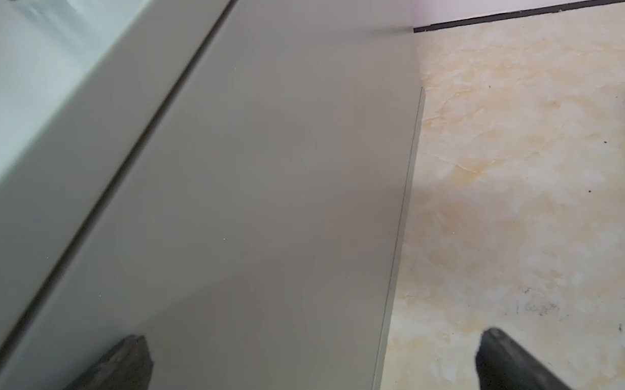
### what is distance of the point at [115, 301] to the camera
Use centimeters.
9.2

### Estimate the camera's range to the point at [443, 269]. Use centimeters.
37.1

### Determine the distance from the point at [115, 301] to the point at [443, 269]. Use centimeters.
34.0

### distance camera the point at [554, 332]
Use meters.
0.313

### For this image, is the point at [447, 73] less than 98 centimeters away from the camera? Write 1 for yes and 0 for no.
1

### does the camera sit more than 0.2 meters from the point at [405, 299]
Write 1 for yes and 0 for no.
1

